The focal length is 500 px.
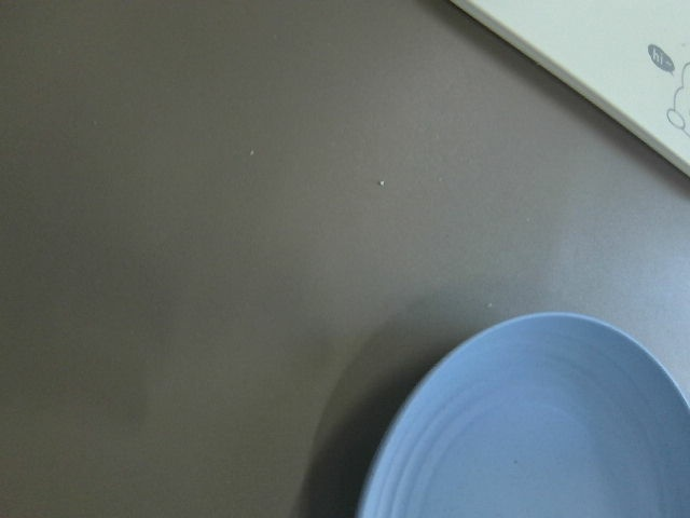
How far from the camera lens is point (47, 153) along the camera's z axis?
0.195 meters

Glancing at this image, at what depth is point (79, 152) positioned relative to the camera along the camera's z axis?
0.199 m

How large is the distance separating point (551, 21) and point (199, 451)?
0.315 m

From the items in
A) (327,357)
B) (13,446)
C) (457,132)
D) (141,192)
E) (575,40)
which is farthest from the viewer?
(575,40)

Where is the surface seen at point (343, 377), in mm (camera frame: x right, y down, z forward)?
(-1, 53, 229)

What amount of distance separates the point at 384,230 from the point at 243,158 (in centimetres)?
7.6

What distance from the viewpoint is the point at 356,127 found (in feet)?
0.823

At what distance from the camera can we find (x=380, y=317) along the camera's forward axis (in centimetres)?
24.1

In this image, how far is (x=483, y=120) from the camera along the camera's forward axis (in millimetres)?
284

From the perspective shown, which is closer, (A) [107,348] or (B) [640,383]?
(A) [107,348]

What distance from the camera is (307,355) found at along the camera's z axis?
22.4 cm

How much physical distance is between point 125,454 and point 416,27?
0.251 meters

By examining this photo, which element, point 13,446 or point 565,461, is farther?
point 565,461

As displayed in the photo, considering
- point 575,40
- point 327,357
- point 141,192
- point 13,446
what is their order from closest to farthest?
point 13,446
point 141,192
point 327,357
point 575,40

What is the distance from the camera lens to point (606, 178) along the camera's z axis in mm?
317

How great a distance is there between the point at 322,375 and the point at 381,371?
2.9 centimetres

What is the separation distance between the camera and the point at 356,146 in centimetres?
24.9

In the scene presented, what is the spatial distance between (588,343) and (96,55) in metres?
0.268

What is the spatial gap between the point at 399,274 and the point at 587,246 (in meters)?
0.131

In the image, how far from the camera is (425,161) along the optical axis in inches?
10.41

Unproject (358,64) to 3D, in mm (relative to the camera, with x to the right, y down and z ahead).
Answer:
(7, -101, 257)

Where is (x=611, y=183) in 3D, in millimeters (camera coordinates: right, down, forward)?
(169, -50, 318)
